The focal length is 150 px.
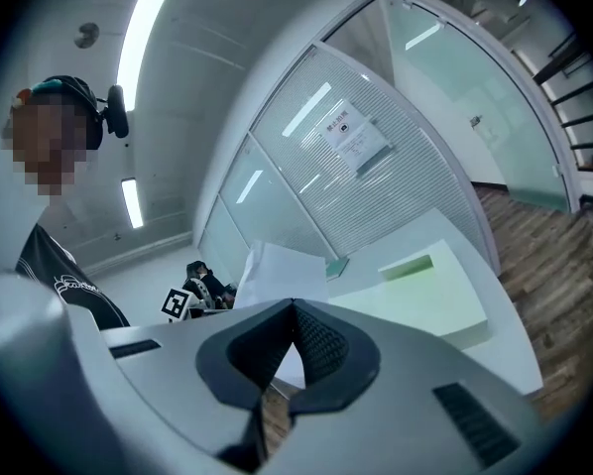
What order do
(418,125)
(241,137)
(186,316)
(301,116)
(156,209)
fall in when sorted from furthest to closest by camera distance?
1. (156,209)
2. (241,137)
3. (301,116)
4. (418,125)
5. (186,316)

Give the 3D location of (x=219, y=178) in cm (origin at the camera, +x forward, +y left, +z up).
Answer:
(200.6, 116.1, 88.7)

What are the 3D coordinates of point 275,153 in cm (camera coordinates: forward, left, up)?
(135.7, 21.4, 84.2)

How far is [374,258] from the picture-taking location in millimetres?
796

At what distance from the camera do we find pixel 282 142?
127.2cm

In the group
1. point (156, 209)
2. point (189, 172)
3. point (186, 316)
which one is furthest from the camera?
point (156, 209)

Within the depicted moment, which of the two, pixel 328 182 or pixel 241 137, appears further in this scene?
pixel 241 137

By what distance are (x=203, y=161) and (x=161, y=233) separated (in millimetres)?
2608

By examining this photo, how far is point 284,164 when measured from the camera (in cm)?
134.3

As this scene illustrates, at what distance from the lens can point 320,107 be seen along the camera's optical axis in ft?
3.14

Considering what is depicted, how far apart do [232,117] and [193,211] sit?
235.1 centimetres

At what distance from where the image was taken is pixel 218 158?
6.171ft

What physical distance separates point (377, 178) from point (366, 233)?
424mm

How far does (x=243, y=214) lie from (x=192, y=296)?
5.988 ft

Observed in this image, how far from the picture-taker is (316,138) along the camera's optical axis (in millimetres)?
1077

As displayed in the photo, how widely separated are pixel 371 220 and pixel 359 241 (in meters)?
0.20

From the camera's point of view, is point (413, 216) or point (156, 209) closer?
point (413, 216)

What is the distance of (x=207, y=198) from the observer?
2.41m

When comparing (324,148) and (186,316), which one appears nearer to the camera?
(186,316)

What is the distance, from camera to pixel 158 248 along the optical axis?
2.89 m

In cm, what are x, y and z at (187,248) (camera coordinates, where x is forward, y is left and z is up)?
(347.4, 288.0, -32.3)

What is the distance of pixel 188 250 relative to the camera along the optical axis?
11.370ft

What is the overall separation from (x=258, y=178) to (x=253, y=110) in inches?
31.22
